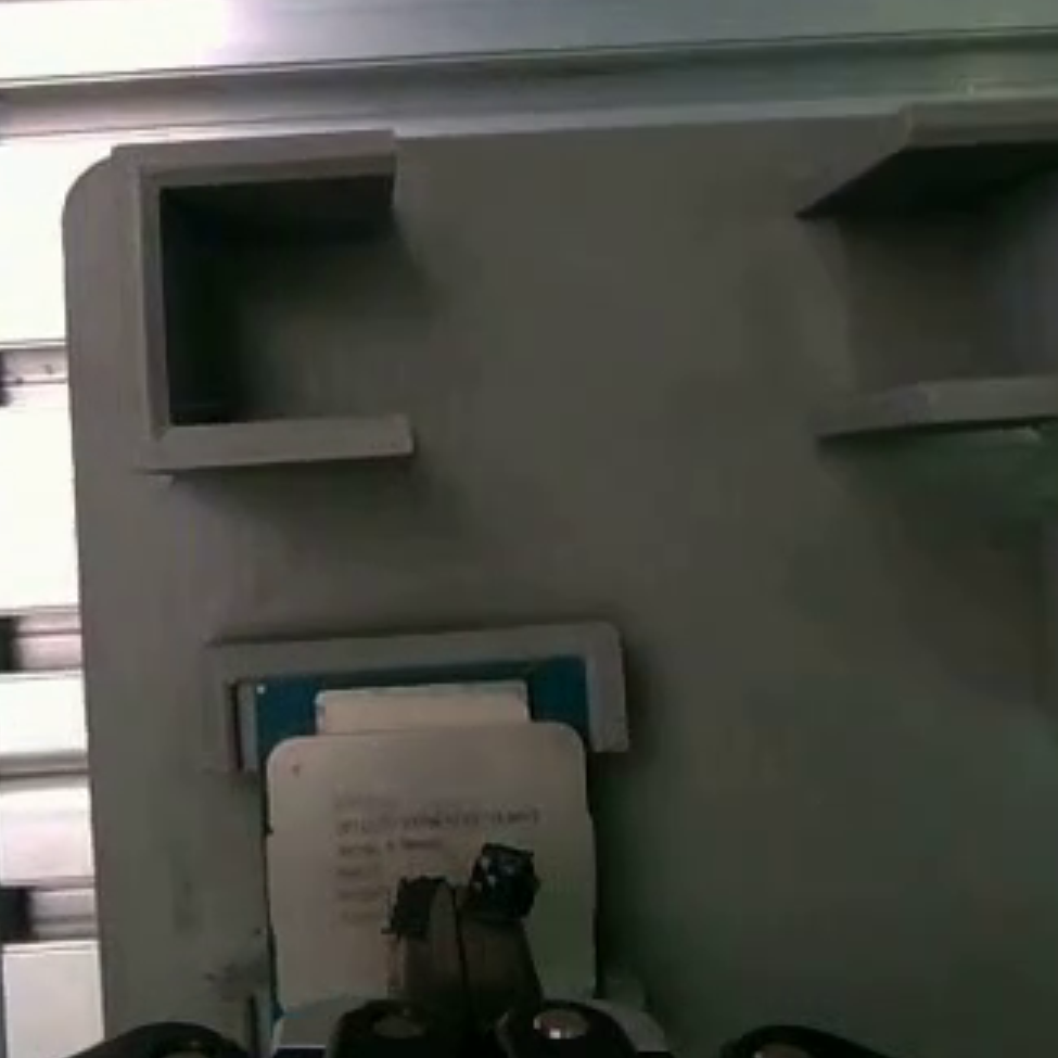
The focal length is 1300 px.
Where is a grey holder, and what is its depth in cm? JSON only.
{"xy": [1010, 249], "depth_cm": 18.1}
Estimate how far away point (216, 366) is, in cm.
18.4
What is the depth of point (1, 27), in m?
0.198
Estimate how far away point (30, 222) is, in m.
0.196
